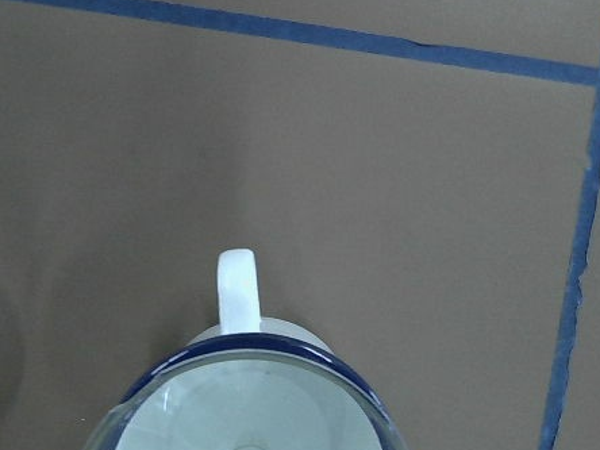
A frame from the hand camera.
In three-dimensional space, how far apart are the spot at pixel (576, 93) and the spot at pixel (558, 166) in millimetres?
A straight line from the spot at pixel (576, 93) to the spot at pixel (558, 166) would be 38 mm long.
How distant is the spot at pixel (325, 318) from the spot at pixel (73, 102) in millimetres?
The straight-line distance between the spot at pixel (73, 102) and the spot at pixel (325, 318) is 165 mm.
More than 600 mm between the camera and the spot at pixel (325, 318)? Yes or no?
no
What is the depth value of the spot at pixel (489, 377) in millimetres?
The image puts the spot at pixel (489, 377) at a depth of 321 mm.
